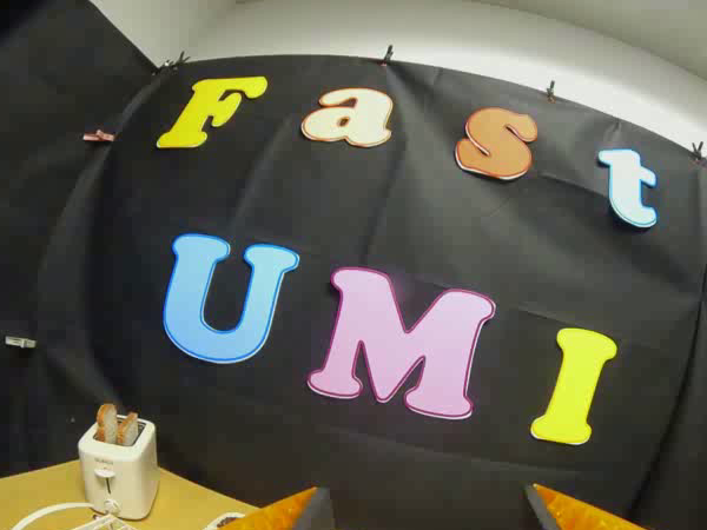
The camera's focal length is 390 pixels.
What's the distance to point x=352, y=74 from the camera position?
That's 99.4 cm.
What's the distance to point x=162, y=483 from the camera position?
That's 64.9 cm.
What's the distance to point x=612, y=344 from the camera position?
That's 71.8 cm.
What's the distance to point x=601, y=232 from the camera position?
That's 79.1 cm.
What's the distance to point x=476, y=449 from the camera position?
That's 68.6 cm.
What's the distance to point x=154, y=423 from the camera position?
That's 78.7 cm.
